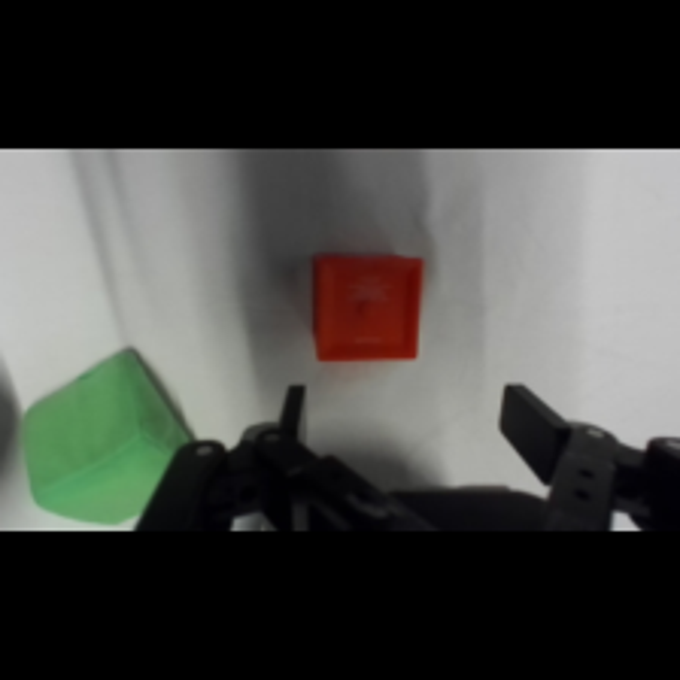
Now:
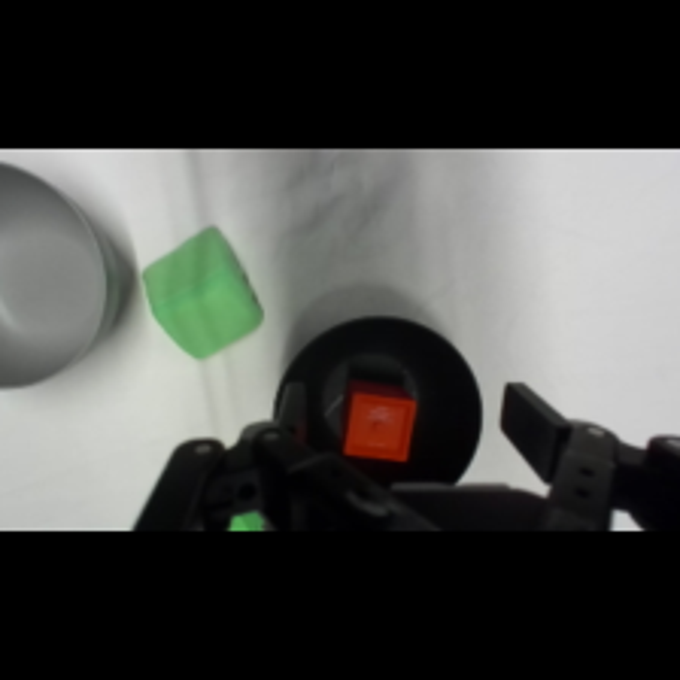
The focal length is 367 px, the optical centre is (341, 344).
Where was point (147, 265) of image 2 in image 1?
[28, 401]
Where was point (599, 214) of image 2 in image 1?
[657, 329]
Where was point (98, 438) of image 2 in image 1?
out of view
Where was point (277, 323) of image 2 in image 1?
hidden
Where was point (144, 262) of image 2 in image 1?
[23, 397]
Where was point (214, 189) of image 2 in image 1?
[123, 295]
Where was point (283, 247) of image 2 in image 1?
[233, 375]
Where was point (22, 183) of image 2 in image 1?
out of view
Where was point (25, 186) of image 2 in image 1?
out of view
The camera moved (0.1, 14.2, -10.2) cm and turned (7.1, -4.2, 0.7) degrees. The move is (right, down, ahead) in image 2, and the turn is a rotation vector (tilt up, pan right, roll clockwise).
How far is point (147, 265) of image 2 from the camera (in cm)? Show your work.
Same point in image 1: (28, 401)
Lens distortion: small
With the camera's turn undone = (28, 401) rotated by (-7.1, 4.2, -0.7) degrees = (65, 448)
Parallax in y = 448 − 265 = 183 px
Pixels from centre = 448 − 344 = 104 px
Depth = (focal length × move down − pixels from centre × move ahead) ÷ parallax = (367 × 14.2 − 104 × (-10.2)) ÷ 183 = (5211.4 − (-1060.8)) ÷ 183 = 6272.2 ÷ 183 = 34.3 cm
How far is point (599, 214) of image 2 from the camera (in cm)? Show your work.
Same point in image 1: (657, 329)
Lens distortion: small
With the camera's turn undone = (657, 329) rotated by (-7.1, 4.2, -0.7) degrees = (708, 371)
Parallax in y = 371 − 214 = 157 px
Pixels from centre = 371 − 344 = 27 px
Depth = (focal length × move down − pixels from centre × move ahead) ÷ parallax = (367 × 14.2 − 27 × (-10.2)) ÷ 157 = (5211.4 − (-275.4)) ÷ 157 = 5486.8 ÷ 157 = 34.9 cm
